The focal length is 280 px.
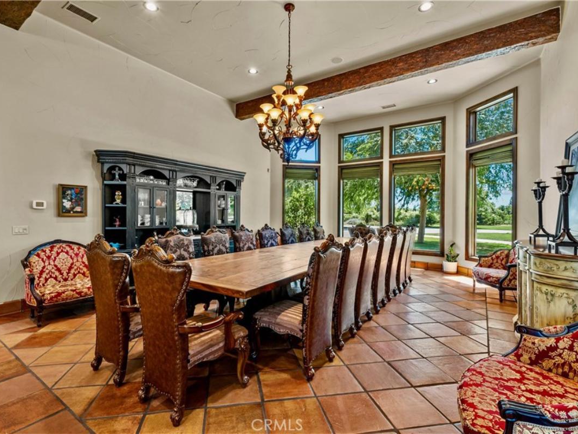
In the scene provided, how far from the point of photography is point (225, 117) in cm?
599

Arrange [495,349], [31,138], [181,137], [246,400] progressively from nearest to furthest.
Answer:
[246,400] < [495,349] < [31,138] < [181,137]

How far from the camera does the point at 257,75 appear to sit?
193 inches

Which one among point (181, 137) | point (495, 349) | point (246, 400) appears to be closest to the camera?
point (246, 400)

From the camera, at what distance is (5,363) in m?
2.29

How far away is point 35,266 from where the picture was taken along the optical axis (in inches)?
131

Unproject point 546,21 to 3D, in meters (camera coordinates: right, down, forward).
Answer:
(3.03, -2.31, 3.50)

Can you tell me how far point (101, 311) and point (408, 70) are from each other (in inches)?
191

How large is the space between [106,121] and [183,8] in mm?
2011

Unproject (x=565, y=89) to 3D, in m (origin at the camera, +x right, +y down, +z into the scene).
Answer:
(2.97, -1.37, 3.20)

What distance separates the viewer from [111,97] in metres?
4.15

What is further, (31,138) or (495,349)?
(31,138)

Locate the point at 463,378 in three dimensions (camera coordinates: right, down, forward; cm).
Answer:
(93, 86, 156)

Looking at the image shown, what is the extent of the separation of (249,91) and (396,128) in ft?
12.0

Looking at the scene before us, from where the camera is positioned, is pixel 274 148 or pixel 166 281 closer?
pixel 166 281

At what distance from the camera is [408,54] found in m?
4.27

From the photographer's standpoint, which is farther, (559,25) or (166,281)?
(559,25)

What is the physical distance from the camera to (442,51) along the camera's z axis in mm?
4034

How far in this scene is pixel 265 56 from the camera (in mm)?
4245

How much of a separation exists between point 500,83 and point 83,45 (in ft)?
22.1

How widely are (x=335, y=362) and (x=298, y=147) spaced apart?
262cm

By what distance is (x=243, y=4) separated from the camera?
10.4 ft

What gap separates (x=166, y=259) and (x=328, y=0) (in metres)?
3.27
